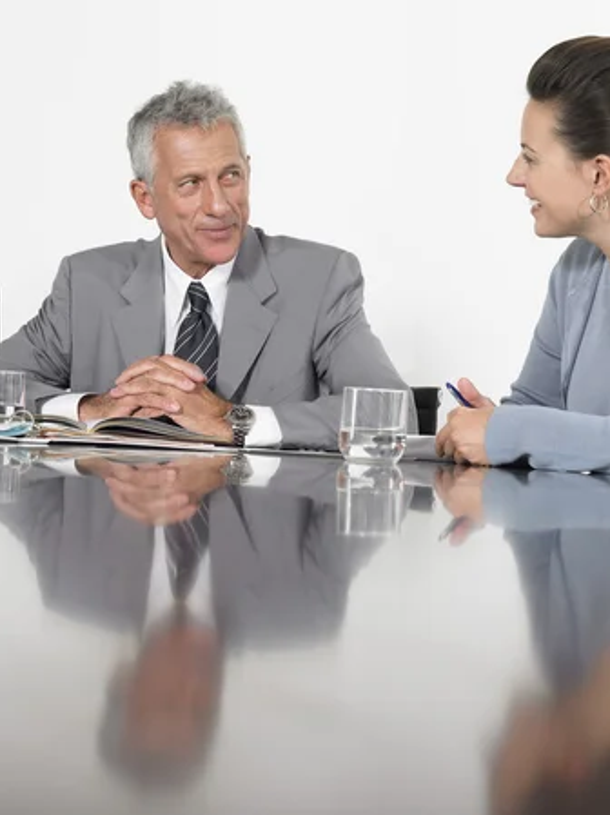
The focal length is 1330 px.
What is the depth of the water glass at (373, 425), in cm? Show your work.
Edges: (373, 387), (373, 463)
Actual size ≈ 10.5 cm
Size in pixels = 463 - 387 = 76 px
Depth = focal length · actual size / size in pixels = 1330 · 10.5 / 76 = 183.8 cm
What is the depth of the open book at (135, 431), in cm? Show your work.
Edges: (40, 435), (231, 442)
Actual size ≈ 30.0 cm
Size in pixels = √((231 - 40)² + (442 - 435)²) = 191 px
Depth = focal length · actual size / size in pixels = 1330 · 30.0 / 191 = 208.9 cm
